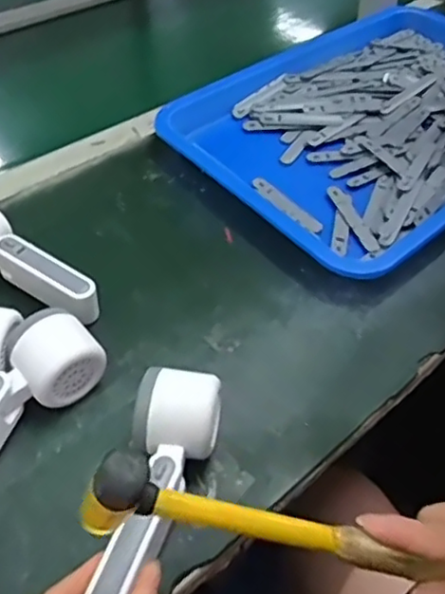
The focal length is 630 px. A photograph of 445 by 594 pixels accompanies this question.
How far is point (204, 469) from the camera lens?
47.1 cm

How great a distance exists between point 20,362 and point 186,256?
195 mm

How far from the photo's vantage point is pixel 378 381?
51.8 cm

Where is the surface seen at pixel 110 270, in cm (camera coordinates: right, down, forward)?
(-10.3, -2.5, 59.5)

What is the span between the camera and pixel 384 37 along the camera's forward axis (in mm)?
849

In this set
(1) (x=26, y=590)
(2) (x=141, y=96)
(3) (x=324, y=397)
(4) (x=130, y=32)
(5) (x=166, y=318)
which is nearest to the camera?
(1) (x=26, y=590)

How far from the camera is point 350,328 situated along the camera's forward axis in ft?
1.82

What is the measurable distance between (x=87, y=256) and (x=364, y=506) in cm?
38.1

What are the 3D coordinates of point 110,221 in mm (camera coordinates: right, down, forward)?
(-111, -76, 633)

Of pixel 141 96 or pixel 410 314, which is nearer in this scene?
pixel 410 314

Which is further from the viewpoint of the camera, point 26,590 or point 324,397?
point 324,397

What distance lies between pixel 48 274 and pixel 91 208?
12.7 cm

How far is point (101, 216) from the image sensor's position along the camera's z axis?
2.098 feet

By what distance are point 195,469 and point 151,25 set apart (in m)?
1.33

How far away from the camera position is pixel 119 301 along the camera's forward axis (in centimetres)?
57.2

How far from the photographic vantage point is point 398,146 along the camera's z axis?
67.9cm

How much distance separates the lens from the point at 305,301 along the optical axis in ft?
1.88

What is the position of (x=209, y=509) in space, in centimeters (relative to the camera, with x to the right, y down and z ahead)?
(-0.6, 10.2, 32.3)

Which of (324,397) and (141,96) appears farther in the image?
(141,96)

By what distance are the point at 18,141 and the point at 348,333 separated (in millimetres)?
1698

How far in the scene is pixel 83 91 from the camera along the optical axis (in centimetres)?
178.4

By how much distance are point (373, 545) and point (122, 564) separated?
155mm

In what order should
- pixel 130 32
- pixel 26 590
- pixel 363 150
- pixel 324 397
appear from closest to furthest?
pixel 26 590 < pixel 324 397 < pixel 363 150 < pixel 130 32
